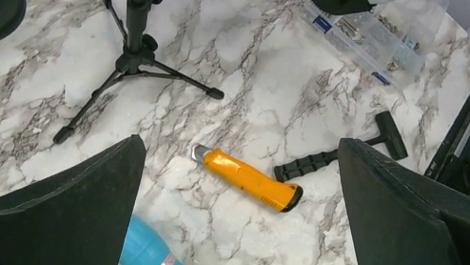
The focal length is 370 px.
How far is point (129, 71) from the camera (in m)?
0.43
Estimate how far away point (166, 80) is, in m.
0.47
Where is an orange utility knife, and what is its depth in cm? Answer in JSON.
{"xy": [281, 196], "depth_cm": 44.2}
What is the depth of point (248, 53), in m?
0.53
